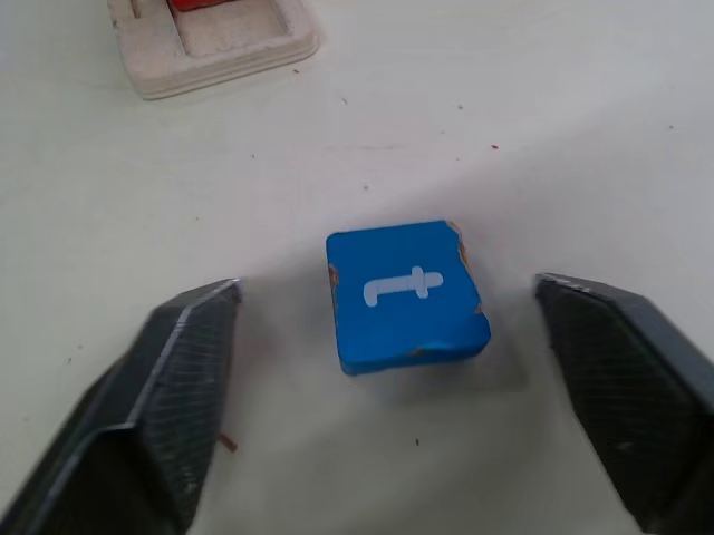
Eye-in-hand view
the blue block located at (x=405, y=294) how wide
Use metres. 0.030
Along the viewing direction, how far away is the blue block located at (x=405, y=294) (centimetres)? 9.2
